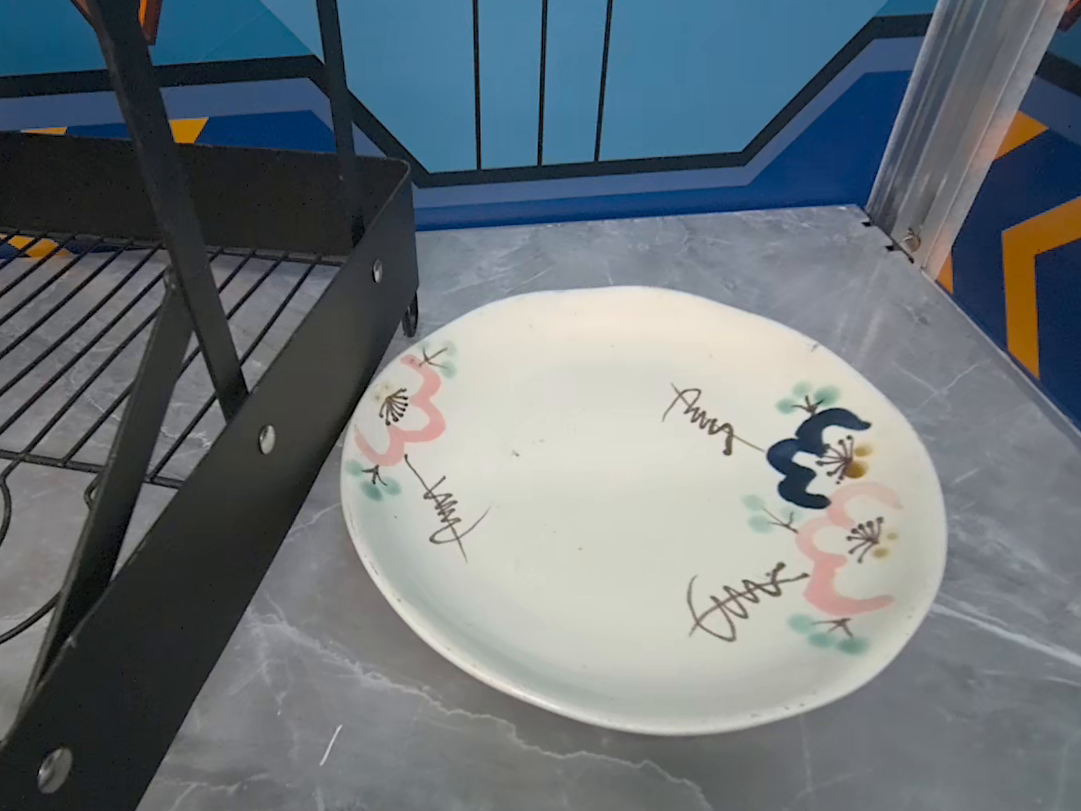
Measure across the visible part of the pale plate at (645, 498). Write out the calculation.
True span ~ 18.9 cm
Edges: (352, 418), (932, 600)
Span in the image = sqrt((932 - 352)**2 + (600 - 418)**2) = 608 px
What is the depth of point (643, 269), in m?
0.356
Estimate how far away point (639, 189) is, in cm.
42.7
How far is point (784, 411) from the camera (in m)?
0.258
